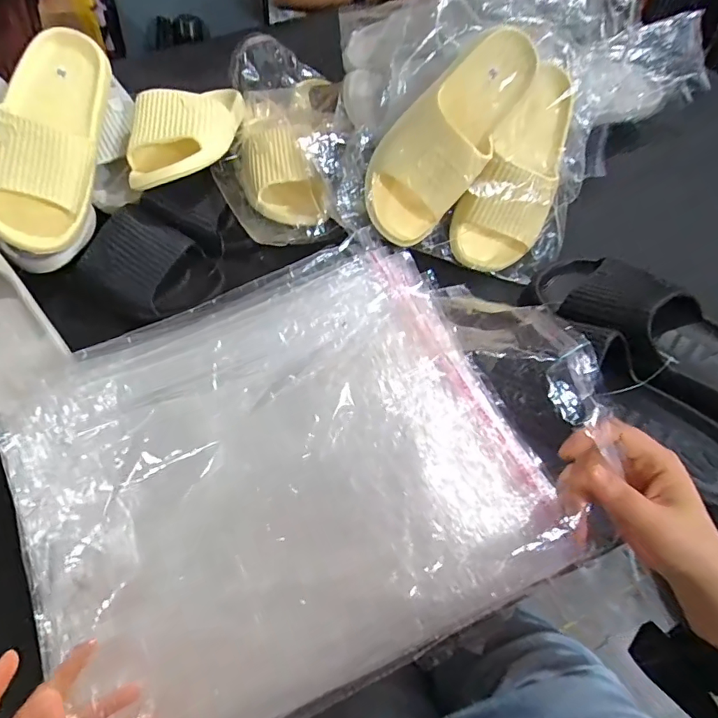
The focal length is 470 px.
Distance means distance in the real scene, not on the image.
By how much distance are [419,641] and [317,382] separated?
21.7 cm

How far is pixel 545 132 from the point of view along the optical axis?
0.53 meters

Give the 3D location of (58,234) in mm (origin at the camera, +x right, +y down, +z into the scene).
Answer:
(-328, -136, 518)

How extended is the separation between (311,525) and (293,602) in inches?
2.17

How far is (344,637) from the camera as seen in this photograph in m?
0.33

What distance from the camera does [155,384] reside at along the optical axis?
0.42 metres

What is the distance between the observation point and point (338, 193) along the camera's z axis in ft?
1.73

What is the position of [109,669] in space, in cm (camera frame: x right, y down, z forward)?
(-16.0, 20.0, 30.5)

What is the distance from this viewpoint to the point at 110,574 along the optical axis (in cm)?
34.0

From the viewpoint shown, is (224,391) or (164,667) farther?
(224,391)

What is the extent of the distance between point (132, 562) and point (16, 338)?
27.6cm

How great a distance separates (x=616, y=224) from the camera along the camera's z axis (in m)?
1.16

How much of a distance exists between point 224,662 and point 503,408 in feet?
0.95

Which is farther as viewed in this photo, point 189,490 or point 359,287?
point 359,287

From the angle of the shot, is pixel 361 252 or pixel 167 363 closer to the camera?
pixel 167 363

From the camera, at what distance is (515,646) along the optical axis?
0.52 m

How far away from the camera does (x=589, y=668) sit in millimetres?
511

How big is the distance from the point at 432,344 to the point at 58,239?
421 millimetres

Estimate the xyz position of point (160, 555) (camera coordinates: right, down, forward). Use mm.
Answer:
(-149, 147, 355)

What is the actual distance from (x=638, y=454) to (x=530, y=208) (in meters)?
0.31

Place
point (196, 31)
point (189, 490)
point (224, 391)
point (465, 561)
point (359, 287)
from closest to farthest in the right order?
point (465, 561), point (189, 490), point (224, 391), point (359, 287), point (196, 31)

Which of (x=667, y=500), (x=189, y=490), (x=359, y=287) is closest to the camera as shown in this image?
(x=667, y=500)

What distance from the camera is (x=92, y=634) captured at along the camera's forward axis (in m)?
0.31
